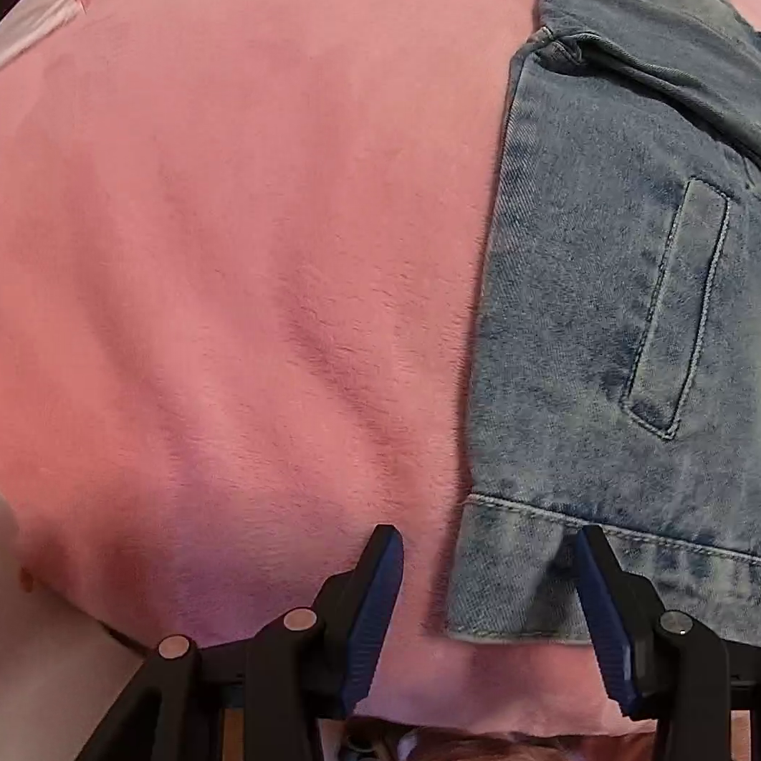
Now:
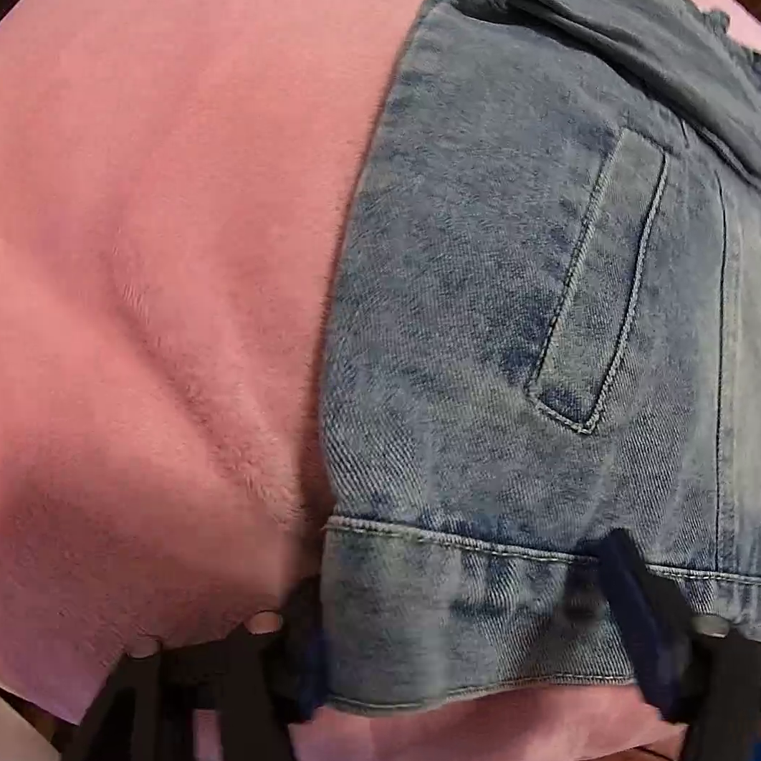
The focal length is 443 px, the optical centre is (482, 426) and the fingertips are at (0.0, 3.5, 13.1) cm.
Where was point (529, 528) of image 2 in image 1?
[624, 512]
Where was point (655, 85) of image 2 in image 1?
[718, 126]
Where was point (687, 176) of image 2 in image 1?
[747, 219]
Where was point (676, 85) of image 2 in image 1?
[736, 124]
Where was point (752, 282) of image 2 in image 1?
out of view
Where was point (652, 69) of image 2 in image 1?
[714, 111]
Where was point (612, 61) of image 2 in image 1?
[679, 106]
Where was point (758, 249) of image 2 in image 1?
out of view
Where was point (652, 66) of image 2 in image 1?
[714, 109]
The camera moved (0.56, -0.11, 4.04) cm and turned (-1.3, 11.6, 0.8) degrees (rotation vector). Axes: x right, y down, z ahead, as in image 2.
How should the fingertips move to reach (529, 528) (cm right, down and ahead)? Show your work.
Same point in image 1: (624, 512)
Lens distortion: too large to triangulate
Depth ≈ 11.0 cm
Right of the camera = (x − centre x) × depth / focal length = (529 − 482) × 11.0 / 443 = 1.2 cm
Down from the camera = (y − centre y) × depth / focal length = (528 − 426) × 11.0 / 443 = 2.5 cm
Offset = (right, down, depth) − fingertips = (1.2, 2.5, 11.0) − (0.0, 3.5, 13.1) = (1.2, -1.0, -2.1) cm
Between the fingers? maybe
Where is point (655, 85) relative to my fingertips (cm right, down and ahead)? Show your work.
Same point in image 1: (718, 126)
Lens distortion: too large to triangulate
Depth ≈ 17.2 cm
Right of the camera ≈ 9.4 cm
Down from the camera ≈ -18.4 cm
Offset = (right, down, depth) − fingertips = (9.4, -18.4, 17.2) − (0.0, 3.5, 13.1) = (9.4, -21.9, 4.1) cm
Between the fingers? no
